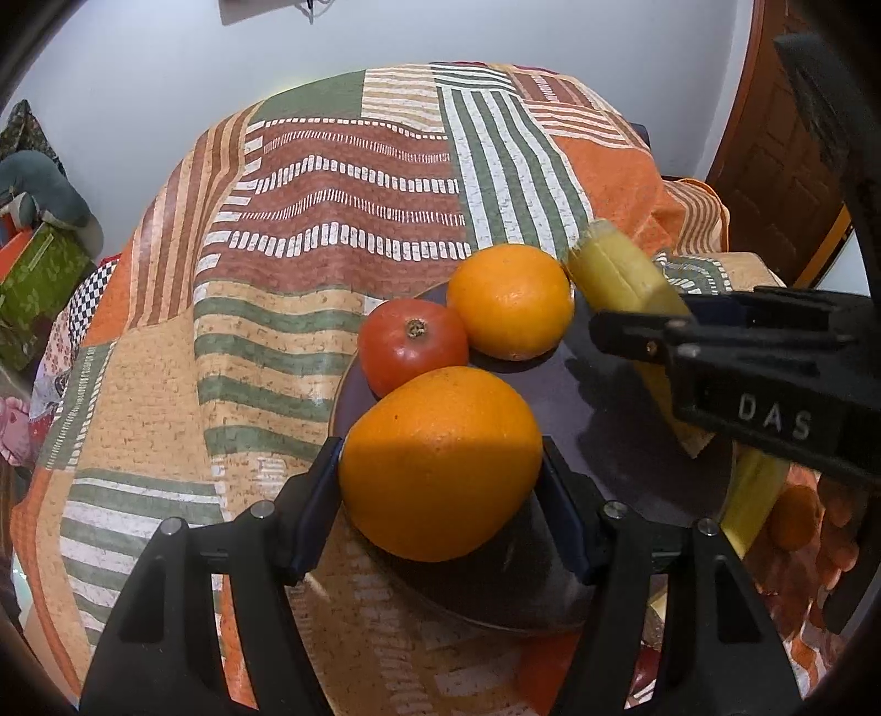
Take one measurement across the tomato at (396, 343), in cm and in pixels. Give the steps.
Real span ~ 4.6 cm
Edges: (359, 358), (460, 320)
Apparent span = sqrt((460 - 359)**2 + (358 - 320)**2) = 108 px
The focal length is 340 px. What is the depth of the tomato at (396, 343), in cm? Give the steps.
Depth = focal length * real span / apparent span = 340 * 4.6 / 108 = 14.5 cm
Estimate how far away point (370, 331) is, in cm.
13.8
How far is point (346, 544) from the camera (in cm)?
10.9
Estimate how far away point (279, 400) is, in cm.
14.6
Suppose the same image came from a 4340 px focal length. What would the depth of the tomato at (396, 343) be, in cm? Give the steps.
Depth = focal length * real span / apparent span = 4340 * 4.6 / 108 = 184.9 cm
